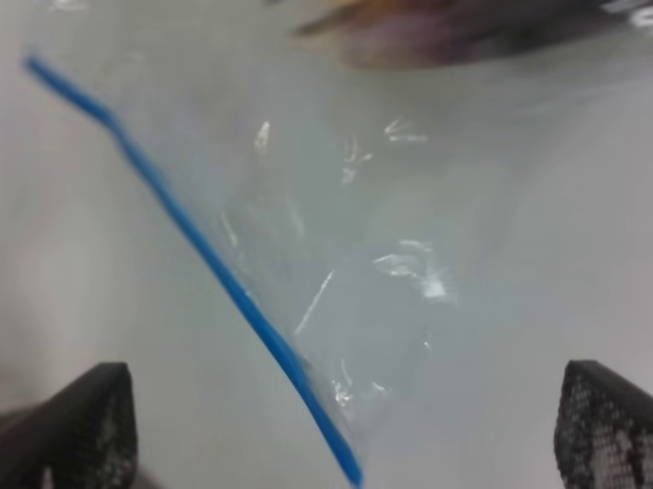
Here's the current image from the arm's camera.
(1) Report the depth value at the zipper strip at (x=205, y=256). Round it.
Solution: 37 cm
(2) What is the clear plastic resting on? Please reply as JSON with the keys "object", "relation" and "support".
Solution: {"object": "clear plastic", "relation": "on", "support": "pale surface"}
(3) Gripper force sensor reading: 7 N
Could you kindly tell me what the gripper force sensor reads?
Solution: 7 N
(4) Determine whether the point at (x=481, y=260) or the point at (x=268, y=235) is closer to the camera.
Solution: The point at (x=481, y=260)
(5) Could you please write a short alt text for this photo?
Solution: A close-up of a clear plastic bag with a blue strip, lying on a pale surface.
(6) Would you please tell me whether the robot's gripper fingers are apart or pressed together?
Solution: Apart
